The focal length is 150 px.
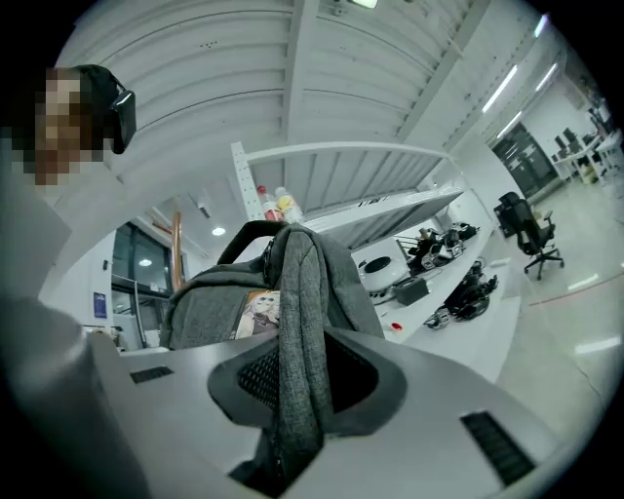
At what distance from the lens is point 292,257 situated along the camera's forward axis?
11.0 centimetres

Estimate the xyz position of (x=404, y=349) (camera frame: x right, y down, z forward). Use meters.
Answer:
(0.048, 0.052, 0.060)

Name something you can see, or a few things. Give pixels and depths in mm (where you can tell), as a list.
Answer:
- bag (297,362): 73 mm
- small picture tag (255,315)

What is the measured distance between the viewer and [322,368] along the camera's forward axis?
0.07 metres

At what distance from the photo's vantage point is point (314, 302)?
0.10m

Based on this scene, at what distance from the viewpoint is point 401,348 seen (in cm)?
6.1

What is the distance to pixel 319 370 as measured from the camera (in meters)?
0.07

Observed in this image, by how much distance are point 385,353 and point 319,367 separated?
4.0cm

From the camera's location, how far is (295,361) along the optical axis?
7.3 cm

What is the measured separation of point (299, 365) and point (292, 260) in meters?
0.07

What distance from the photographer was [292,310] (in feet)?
0.30

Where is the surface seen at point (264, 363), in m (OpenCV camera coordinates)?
(-0.025, 0.060, 0.064)

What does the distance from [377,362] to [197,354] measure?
83mm

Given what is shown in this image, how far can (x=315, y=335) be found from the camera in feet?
0.28
